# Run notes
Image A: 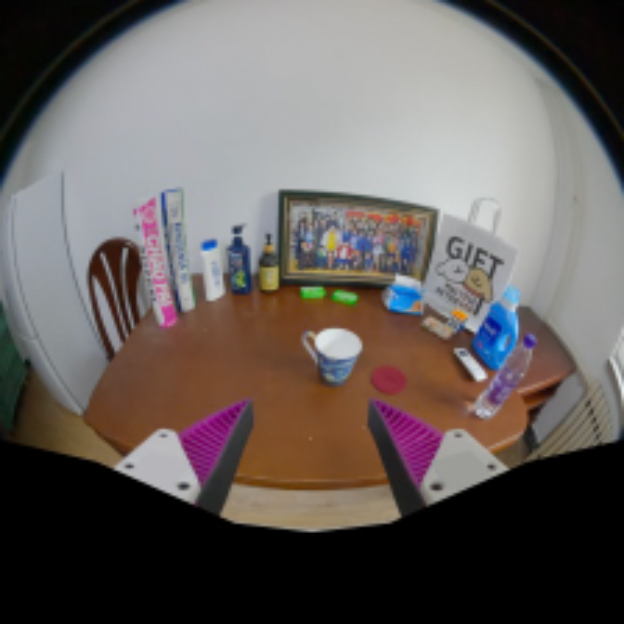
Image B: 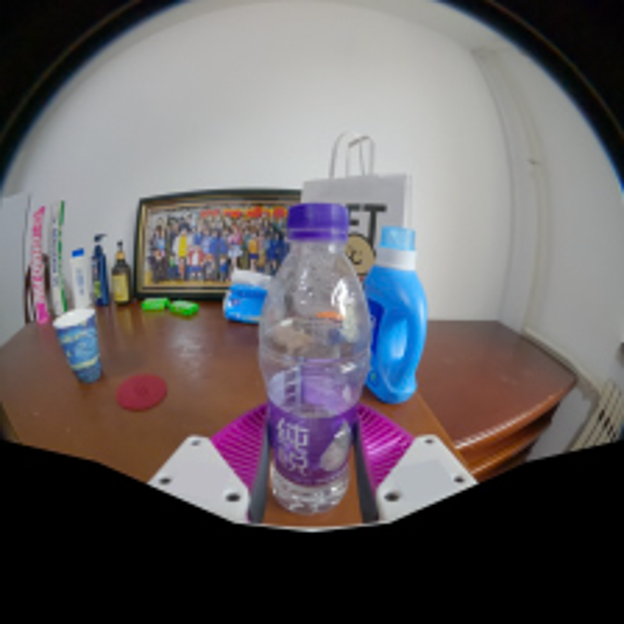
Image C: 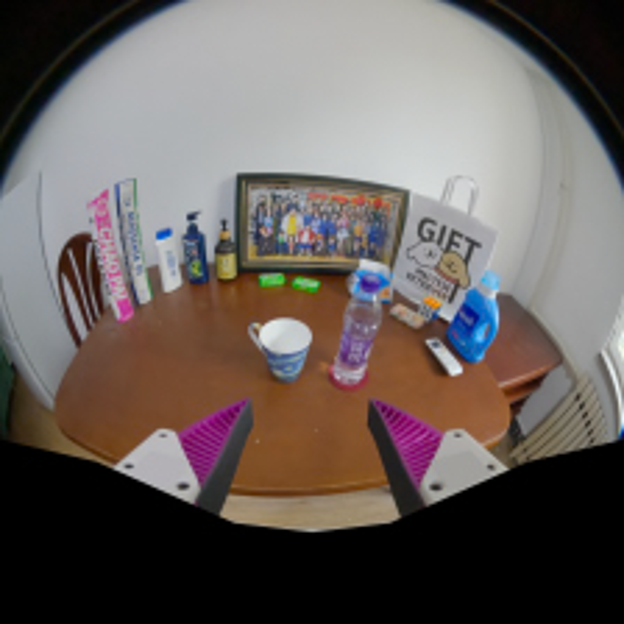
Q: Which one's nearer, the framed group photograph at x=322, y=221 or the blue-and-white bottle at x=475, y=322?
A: blue-and-white bottle
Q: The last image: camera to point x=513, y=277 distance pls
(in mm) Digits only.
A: 1078
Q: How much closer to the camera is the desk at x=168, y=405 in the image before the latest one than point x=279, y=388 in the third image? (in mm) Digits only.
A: 198
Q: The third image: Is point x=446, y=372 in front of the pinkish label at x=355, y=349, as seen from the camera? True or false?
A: false
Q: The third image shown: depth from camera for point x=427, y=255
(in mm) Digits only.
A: 694
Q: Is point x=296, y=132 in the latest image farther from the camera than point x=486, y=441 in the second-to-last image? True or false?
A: true
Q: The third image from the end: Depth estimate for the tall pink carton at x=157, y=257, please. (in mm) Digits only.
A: 542
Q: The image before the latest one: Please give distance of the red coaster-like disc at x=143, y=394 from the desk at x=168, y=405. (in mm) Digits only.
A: 51
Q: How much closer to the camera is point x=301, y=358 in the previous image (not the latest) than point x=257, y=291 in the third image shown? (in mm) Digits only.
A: 652
